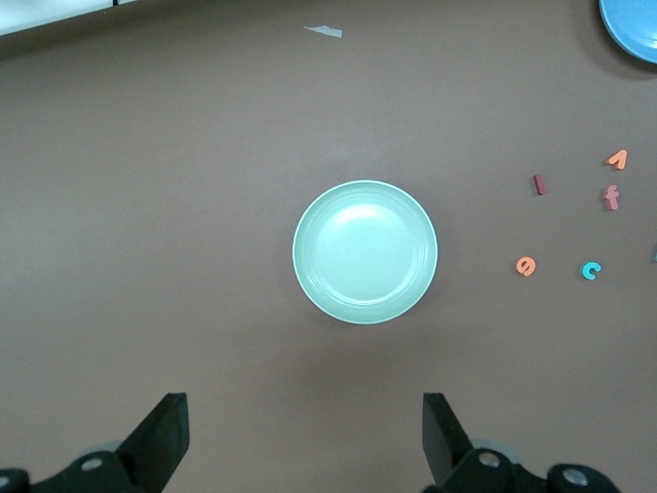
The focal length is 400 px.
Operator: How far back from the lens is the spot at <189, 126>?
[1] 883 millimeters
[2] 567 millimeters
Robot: [2]
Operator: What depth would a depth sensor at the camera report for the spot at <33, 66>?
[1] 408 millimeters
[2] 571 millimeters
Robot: [2]
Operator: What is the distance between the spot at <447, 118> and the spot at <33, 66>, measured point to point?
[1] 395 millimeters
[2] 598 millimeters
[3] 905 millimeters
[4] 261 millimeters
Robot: [2]
